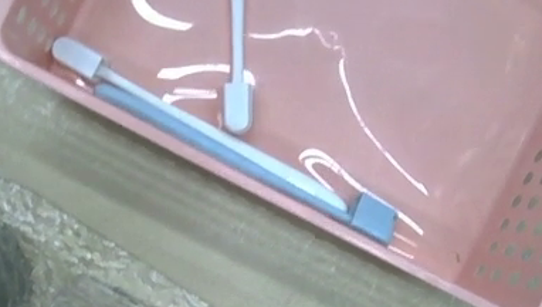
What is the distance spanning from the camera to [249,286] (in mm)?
355

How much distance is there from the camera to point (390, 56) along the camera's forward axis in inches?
14.78

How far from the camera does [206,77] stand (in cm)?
35.7

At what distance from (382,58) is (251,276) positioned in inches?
5.83

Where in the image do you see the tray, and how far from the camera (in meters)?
(91,259), 0.342 meters

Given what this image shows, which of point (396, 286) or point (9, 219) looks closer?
point (9, 219)

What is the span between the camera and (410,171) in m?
0.37

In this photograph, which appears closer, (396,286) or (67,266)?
(67,266)

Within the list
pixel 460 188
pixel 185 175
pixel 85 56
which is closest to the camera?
pixel 85 56

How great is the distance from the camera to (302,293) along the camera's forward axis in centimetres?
35.9

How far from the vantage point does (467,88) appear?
0.38 metres

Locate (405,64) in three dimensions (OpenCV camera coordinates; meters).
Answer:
(0.078, -0.051, 0.376)

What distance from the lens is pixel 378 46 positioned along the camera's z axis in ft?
1.23

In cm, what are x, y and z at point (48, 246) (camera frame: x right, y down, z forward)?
(-12.6, 5.2, 33.9)

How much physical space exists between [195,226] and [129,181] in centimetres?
4.5

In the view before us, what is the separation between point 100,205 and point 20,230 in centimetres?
4.7

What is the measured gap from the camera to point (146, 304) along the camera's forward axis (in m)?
0.34

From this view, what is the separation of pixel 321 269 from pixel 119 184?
12.7 cm
